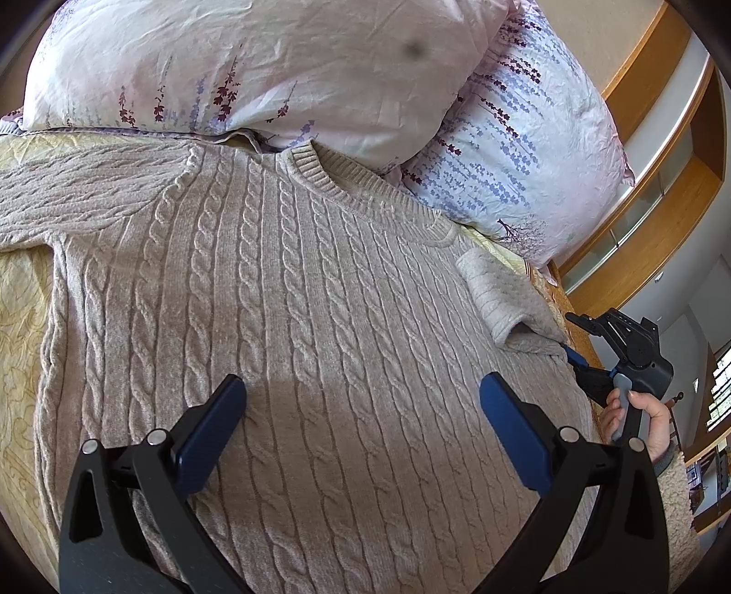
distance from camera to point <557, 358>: 292 millimeters
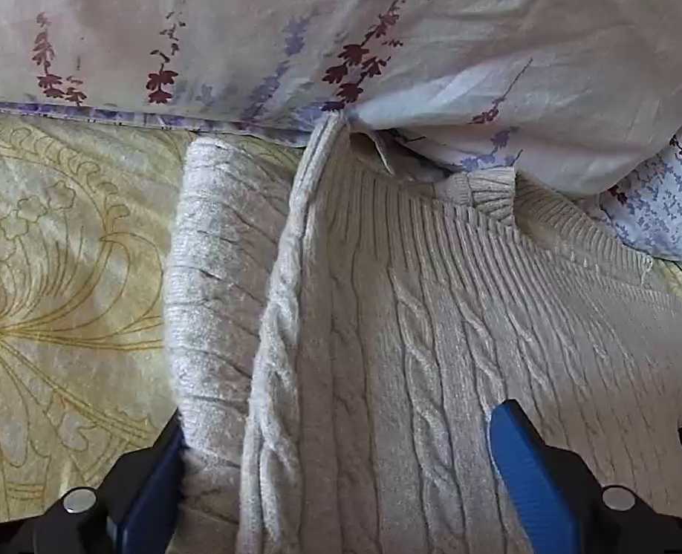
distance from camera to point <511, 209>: 218 millimeters
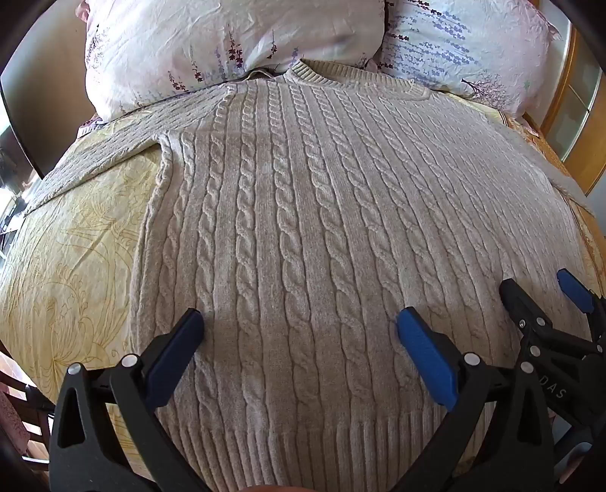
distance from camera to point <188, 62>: 226 millimeters
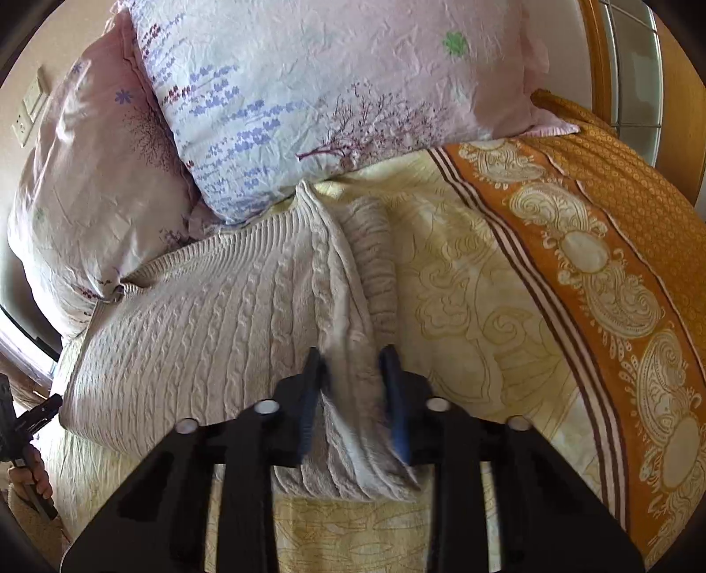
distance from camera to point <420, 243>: 178 millimeters
